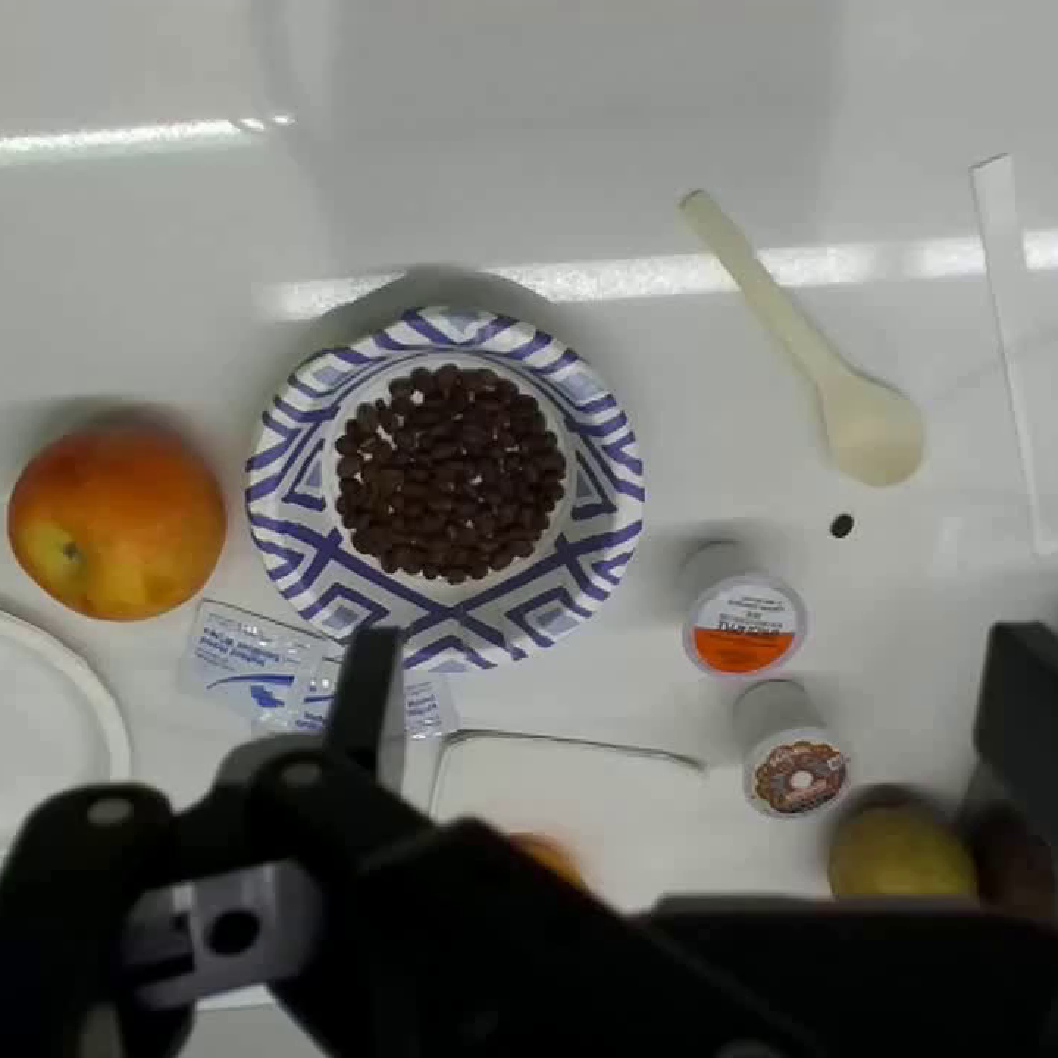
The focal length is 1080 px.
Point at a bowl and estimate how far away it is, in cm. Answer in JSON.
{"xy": [601, 472], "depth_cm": 41.9}
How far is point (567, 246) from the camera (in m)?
0.41
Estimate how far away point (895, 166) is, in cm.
39.8
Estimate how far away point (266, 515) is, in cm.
41.1
